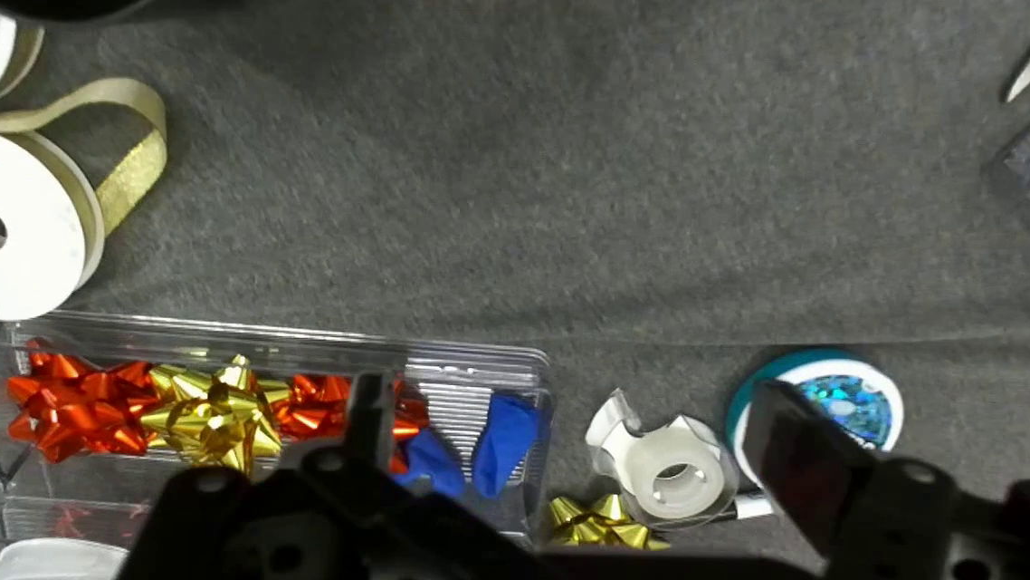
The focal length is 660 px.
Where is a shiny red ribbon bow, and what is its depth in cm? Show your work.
Pixel: (84, 401)
Edges: (10, 395), (137, 418)
Size in pixels = √((137 − 10)² + (418 − 395)²) = 129 px
Real size ≈ 5.6 cm
Depth = focal length × real size ÷ size in pixels = 660 × 5.6 ÷ 129 = 28.7 cm
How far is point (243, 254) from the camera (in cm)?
29.6
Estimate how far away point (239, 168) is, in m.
0.280
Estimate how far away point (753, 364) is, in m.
0.325
